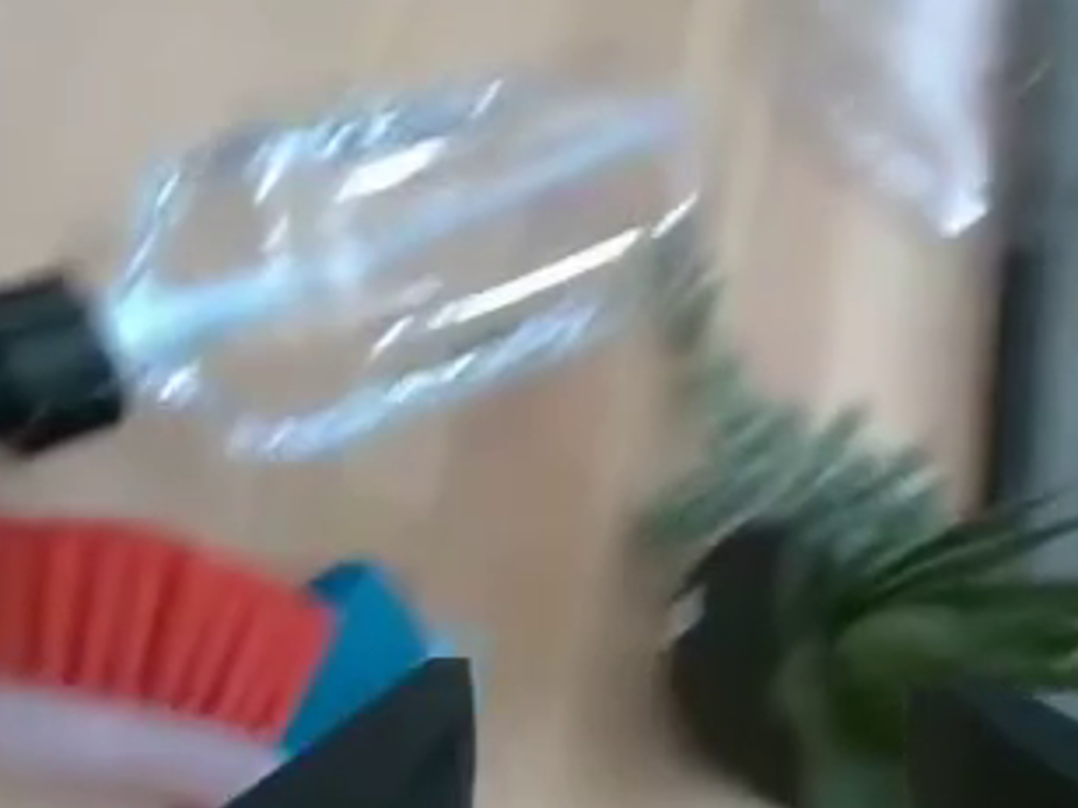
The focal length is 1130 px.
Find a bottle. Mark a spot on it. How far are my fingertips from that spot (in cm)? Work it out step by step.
Where the fingertips would meet: pixel (673, 723), depth ≈ 10.9 cm
Bottle: pixel (393, 250), depth ≈ 29.6 cm
Forward = object depth - fingertip depth = 29.6 - 10.9 = 18.7 cm
Right of the fingertips ≈ -5.5 cm
Down from the fingertips ≈ -9.2 cm
Straight-line distance = sqrt(forward^2 + right^2 + down^2) = sqrt(18.7^2 + (-5.5)^2 + (-9.2)^2) = 21.6 cm
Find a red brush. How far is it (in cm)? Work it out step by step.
Position in the image: (127, 617)
Edge pixels: (126, 702), (163, 531)
Span in pixels = sqrt((163 - 126)^2 + (702 - 531)^2) = 175 px
Physical span ≈ 3.1 cm
Distance from the camera = focal length * physical span / span in pixels = 1130 * 3.1 / 175 = 20.0 cm
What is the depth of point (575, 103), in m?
0.350
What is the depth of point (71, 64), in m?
0.248
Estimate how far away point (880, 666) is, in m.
0.264
